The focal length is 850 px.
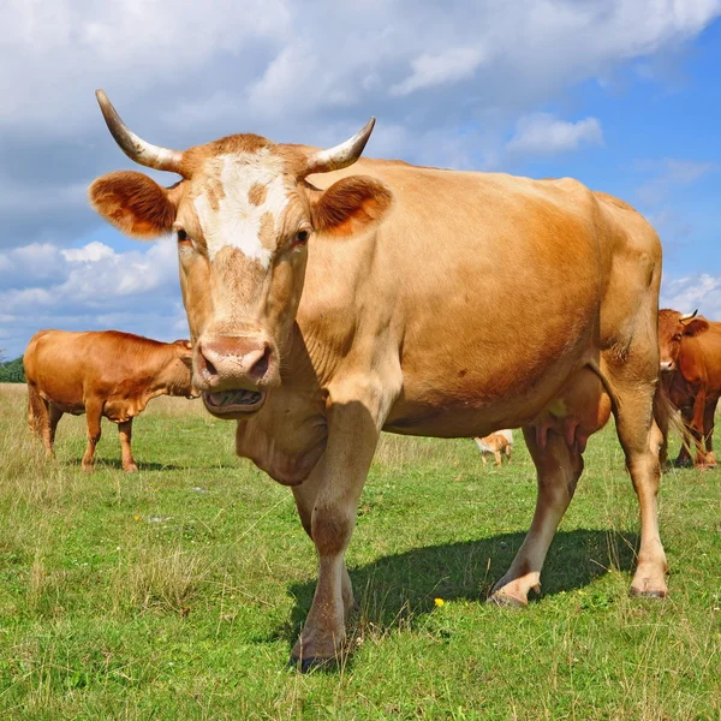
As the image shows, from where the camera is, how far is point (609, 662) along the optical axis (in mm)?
4434

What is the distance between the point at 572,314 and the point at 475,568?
6.87 ft

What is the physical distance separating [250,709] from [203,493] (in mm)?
6324

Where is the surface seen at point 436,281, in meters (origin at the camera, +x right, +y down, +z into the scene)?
(0.46, -0.47, 5.13)

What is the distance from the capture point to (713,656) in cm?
434

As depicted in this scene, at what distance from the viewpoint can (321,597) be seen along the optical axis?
4.48 metres

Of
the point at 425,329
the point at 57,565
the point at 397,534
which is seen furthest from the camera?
the point at 397,534

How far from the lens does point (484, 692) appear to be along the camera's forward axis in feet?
13.3

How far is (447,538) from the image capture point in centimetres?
767

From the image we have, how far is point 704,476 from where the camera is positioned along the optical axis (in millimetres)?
12438

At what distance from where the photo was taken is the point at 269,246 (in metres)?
3.95

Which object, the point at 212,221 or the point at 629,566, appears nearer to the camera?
the point at 212,221

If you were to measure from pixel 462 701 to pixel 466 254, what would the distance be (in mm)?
2610

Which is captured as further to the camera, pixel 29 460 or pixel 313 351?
pixel 29 460

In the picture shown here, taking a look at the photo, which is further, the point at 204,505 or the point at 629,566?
the point at 204,505

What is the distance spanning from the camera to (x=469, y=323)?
5258 mm

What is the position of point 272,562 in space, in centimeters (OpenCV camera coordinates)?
(-67, 153, 644)

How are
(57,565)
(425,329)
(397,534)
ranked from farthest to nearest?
1. (397,534)
2. (57,565)
3. (425,329)

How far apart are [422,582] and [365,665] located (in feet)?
5.93

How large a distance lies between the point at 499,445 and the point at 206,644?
410 inches

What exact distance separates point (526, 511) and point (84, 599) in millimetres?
4932

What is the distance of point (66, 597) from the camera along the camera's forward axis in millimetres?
5531

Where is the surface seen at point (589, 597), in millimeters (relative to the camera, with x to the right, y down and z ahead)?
(1538, 1595, 5742)
